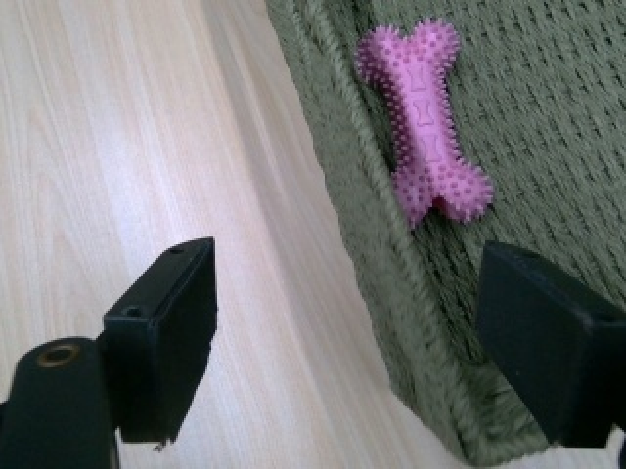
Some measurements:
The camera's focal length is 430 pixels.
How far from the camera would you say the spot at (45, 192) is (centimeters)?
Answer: 26.3 cm
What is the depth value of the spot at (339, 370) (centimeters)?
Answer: 23.4 cm
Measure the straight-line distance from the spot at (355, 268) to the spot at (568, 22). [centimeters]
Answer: 20.2 cm
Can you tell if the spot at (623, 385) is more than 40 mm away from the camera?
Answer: yes
